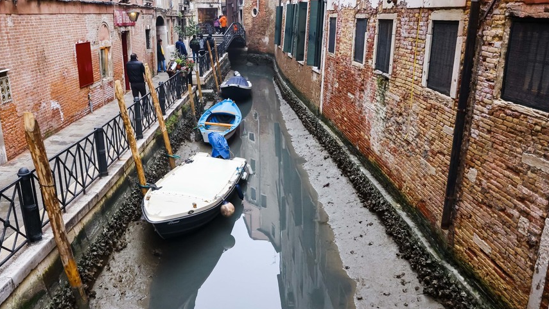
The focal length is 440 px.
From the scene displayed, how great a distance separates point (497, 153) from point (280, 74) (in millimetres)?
16744

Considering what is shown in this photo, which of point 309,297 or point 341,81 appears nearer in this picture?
point 309,297

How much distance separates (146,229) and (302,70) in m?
8.78

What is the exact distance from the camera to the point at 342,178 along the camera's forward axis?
28.7 ft

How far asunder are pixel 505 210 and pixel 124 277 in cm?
453

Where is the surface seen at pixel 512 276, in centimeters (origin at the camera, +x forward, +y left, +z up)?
(413, -214, -110)

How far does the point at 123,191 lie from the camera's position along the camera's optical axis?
23.8 ft

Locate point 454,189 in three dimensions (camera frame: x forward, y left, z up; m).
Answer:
(5.10, -2.03, -0.39)

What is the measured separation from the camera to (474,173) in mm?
4704

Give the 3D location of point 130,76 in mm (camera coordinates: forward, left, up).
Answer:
(10352, 3447, 1877)

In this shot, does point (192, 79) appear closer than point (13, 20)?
No

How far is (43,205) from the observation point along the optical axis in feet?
15.7

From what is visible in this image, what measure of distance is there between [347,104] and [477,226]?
5.09 metres

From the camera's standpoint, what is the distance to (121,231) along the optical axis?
21.9 feet

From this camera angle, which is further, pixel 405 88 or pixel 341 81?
pixel 341 81

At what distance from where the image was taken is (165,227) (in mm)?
6261

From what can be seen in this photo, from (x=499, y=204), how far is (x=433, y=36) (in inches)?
92.4

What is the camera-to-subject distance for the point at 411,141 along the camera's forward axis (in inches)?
244

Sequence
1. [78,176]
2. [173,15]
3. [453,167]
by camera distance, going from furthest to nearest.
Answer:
[173,15] → [78,176] → [453,167]

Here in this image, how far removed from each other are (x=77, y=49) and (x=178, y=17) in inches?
475

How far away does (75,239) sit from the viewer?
533cm

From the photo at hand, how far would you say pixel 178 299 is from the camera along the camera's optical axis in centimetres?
570

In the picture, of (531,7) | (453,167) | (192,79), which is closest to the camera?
(531,7)
